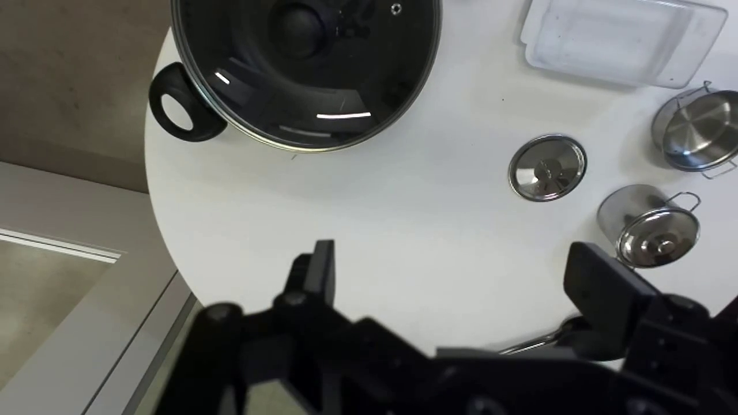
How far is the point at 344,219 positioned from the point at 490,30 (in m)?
0.316

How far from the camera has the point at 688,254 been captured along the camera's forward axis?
2.055ft

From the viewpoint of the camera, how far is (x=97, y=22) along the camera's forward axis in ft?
3.975

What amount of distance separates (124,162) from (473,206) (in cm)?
130.2

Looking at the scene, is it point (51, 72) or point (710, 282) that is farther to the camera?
point (51, 72)

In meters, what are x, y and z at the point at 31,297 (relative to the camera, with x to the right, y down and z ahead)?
(-1.082, 0.284, 1.356)

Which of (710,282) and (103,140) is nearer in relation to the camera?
(710,282)

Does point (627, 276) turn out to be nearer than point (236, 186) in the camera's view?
Yes

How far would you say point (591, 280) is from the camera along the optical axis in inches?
5.65

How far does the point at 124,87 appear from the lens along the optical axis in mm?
1310

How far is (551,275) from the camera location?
65.9 cm

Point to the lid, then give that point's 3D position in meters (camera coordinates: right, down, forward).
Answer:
(659,239), at (0.370, 0.039, 0.541)

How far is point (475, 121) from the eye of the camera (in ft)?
1.783

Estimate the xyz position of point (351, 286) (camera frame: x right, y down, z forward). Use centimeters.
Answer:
(-3.0, 12.7, 69.5)

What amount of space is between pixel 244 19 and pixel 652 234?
553mm

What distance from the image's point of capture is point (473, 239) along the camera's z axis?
63.4 centimetres

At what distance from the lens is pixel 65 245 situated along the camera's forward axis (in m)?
1.206

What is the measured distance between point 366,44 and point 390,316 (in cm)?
44.4
